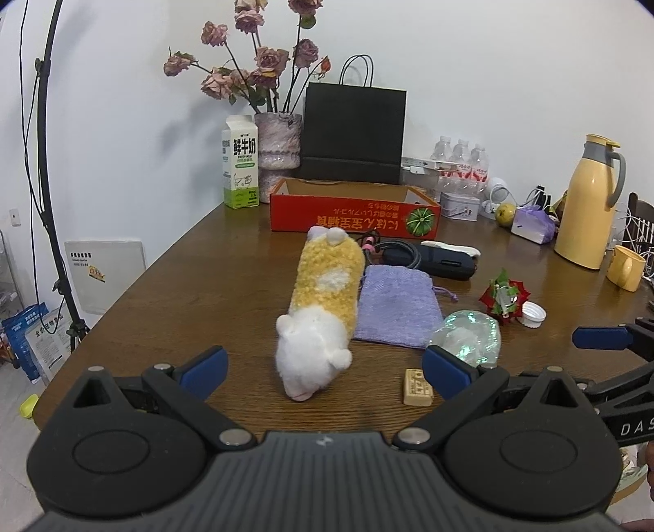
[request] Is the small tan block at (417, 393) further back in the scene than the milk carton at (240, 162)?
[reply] no
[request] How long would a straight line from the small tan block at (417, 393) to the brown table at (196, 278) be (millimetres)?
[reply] approx. 307 millimetres
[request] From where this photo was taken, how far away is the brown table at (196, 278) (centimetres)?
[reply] approx. 38.2 centimetres
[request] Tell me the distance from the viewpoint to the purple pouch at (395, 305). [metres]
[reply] approx. 0.338 metres
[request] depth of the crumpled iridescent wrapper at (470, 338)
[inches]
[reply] approx. 8.3 inches
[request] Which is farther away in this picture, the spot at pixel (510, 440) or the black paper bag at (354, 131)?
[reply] the black paper bag at (354, 131)
